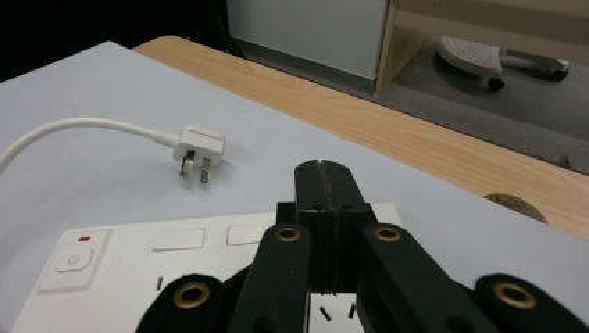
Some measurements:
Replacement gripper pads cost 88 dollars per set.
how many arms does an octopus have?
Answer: Eight arms
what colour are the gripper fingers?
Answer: Black
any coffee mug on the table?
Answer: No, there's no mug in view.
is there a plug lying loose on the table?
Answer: Yes, a white one
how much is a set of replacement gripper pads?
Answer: A set costs 88 dollars.
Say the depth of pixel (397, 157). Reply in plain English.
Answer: It's roughly 0.29 m from the lens.
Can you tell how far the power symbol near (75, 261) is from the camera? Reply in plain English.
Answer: 0.17 m or so.
